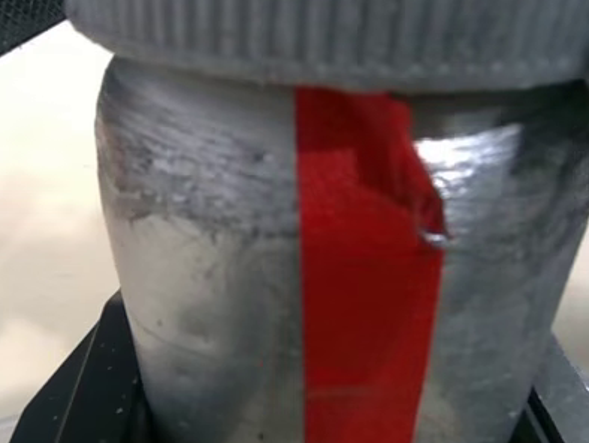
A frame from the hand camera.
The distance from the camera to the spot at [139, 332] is 60 mm.
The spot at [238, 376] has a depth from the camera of 55 mm.
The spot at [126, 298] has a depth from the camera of 60 mm.
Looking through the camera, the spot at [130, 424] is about 61 mm away.
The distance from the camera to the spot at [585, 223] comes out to 61 mm.
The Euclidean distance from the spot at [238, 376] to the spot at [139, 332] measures 12 mm.
